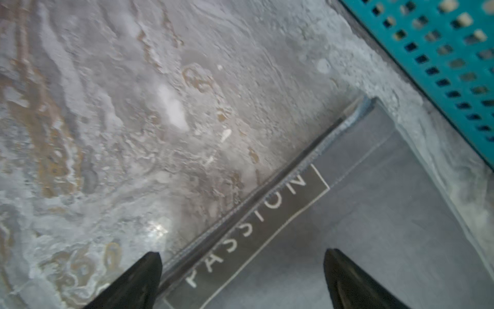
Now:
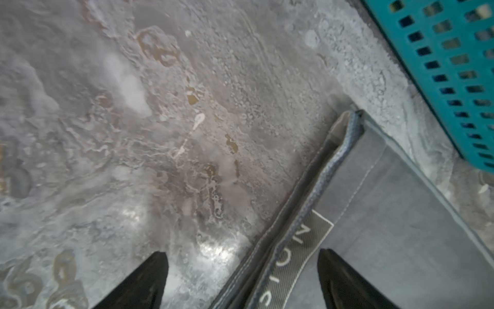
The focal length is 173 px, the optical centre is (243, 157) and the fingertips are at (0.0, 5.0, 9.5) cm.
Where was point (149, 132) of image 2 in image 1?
[186, 144]
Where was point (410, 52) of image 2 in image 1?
[420, 72]
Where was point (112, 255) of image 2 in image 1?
[149, 248]
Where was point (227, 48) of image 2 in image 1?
[250, 77]
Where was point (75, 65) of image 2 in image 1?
[137, 94]
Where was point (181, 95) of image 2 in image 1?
[213, 115]
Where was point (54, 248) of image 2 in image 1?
[107, 237]
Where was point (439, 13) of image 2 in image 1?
[439, 38]
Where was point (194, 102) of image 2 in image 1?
[222, 119]
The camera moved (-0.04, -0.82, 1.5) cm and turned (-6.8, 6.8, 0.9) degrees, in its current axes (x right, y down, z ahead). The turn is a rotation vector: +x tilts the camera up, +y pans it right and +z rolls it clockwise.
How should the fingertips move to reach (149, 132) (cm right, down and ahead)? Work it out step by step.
In image 1: (186, 144)
Lens distortion: small
Corrected for the turn = (186, 144) rotated by (6.8, -6.8, -0.9) degrees = (161, 123)
Disparity in x = 161 − 149 = 12 px
Pixels from centre = 161 − 243 = -82 px
Depth = (focal length × move right − pixels from centre × move ahead) ÷ disparity = (173 × (-0.04) − (-82) × 1.5) ÷ 12 = (-6.92 − (-123)) ÷ 12 = 116.08 ÷ 12 = 9.7 cm
Right of the camera = (x − centre x) × depth ÷ focal length = (149 − 243) × 9.7 ÷ 173 = -5.3 cm
Down from the camera = (y − centre y) × depth ÷ focal length = (132 − 157) × 9.7 ÷ 173 = -1.4 cm
From the fingertips = (right, down, depth) − fingertips = (-5.3, -1.4, 9.7) − (0.0, 5.0, 9.5) = (-5.3, -6.4, 0.2) cm
Is that point where the fingertips would close? no
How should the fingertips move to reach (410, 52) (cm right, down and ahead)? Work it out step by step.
In image 1: (420, 72)
Lens distortion: small
Corrected for the turn = (420, 72) rotated by (6.8, -6.8, -0.9) degrees = (390, 53)
Disparity in x = 390 − 410 = -20 px
Pixels from centre = 390 − 243 = 147 px
Depth = (focal length × move right − pixels from centre × move ahead) ÷ disparity = (173 × (-0.04) − 147 × 1.5) ÷ (-20) = (-6.92 − 220.5) ÷ (-20) = -227.42 ÷ (-20) = 11.4 cm
Right of the camera ≈ 11.1 cm
Down from the camera ≈ -6.5 cm
From the fingertips = (right, down, depth) − fingertips = (11.1, -6.5, 11.4) − (0.0, 5.0, 9.5) = (11.1, -11.5, 1.9) cm
Is that point where the fingertips would close? no
